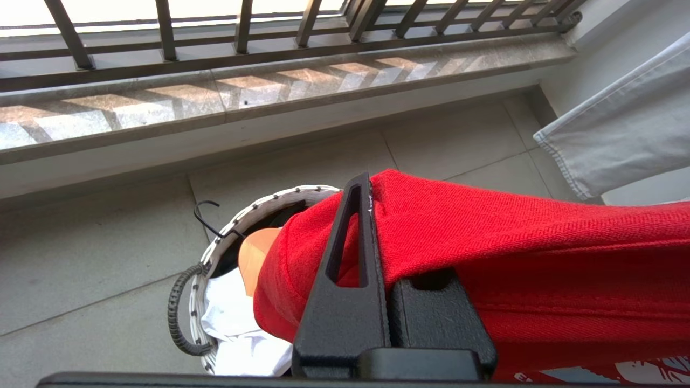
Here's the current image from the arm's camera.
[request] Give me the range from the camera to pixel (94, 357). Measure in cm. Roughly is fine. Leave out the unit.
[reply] 67
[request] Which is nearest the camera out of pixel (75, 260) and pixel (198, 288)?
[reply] pixel (198, 288)
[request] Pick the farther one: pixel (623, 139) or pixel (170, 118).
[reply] pixel (623, 139)
